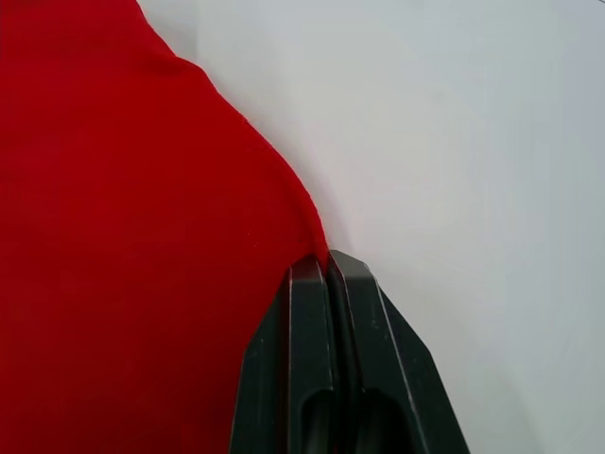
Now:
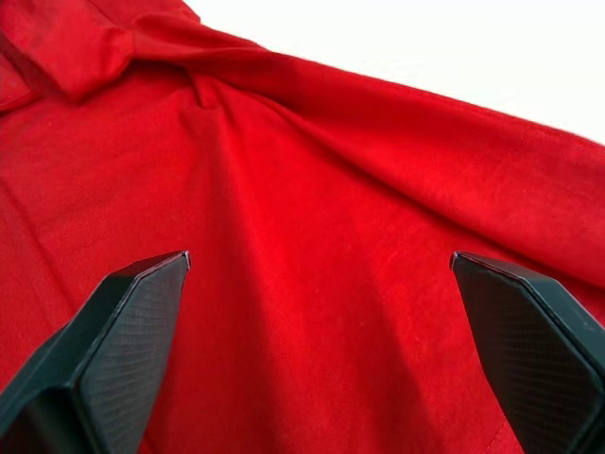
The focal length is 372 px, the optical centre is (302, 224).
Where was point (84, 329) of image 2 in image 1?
on the gripper
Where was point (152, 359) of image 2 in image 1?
on the gripper
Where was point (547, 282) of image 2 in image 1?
on the gripper
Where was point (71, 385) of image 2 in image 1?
on the gripper
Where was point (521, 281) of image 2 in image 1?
on the gripper
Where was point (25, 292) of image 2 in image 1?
out of view
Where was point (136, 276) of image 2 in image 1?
on the gripper
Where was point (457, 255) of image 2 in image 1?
on the gripper
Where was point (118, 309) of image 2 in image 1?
on the gripper
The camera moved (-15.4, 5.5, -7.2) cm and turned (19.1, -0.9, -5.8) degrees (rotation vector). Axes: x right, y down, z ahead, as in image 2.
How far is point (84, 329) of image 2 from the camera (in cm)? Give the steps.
In image 1: it moves with the camera, so can't triangulate
Depth: about 6.1 cm
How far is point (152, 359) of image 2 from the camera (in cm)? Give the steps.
In image 1: it moves with the camera, so can't triangulate
Depth: about 7.7 cm
